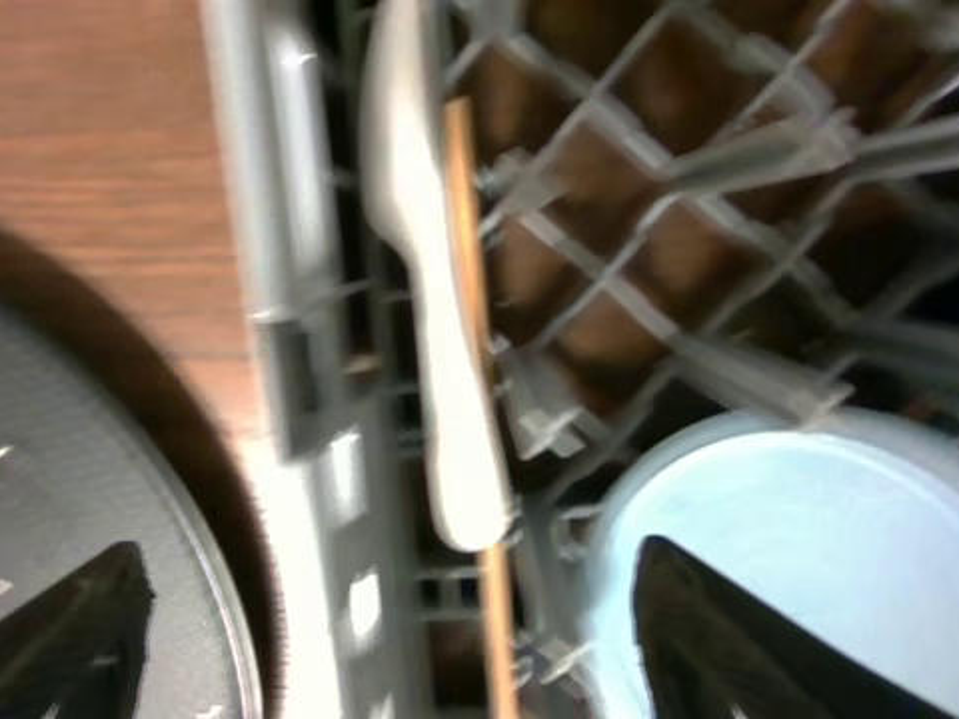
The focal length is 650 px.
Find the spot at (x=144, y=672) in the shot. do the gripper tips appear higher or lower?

The gripper tips are higher in the shot.

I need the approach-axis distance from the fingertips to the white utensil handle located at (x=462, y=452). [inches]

4.0in.

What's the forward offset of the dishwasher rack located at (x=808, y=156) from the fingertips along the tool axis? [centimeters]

Roughly 5.9cm ahead of the tips.

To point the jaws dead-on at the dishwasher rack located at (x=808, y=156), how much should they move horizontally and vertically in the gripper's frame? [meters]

You'd move 0.081m to the right and 0.054m up.

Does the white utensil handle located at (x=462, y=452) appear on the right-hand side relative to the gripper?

yes

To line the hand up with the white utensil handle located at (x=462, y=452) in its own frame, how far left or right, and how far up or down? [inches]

Shift 0.9in to the right and 1.6in down.

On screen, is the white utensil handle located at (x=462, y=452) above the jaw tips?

Yes.

